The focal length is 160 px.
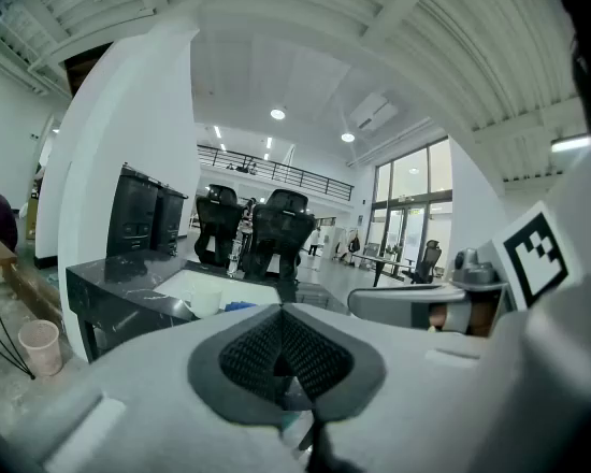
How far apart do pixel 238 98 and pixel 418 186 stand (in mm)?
7116

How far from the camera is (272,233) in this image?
1.26 m

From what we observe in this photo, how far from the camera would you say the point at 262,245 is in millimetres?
1316

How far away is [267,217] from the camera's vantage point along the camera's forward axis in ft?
3.97

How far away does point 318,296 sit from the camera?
0.79m

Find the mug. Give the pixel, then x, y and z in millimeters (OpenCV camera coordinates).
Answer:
(204, 300), at (-213, 156, 340)

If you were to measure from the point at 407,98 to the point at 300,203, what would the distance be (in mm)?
5274

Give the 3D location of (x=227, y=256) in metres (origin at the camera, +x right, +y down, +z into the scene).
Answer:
(-0.702, 0.212, 1.582)

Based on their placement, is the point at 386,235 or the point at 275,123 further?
the point at 386,235

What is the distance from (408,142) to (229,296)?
23.051 feet

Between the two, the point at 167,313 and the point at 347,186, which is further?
the point at 347,186

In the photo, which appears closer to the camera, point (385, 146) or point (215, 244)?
point (215, 244)

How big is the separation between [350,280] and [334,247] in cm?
278.5

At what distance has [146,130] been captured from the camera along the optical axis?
1.10m

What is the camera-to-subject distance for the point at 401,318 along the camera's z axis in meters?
0.11

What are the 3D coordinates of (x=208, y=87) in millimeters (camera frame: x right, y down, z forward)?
(-2905, -5162, 3843)

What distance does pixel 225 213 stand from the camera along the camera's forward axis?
1.45 meters

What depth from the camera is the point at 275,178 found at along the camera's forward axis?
621.2 cm
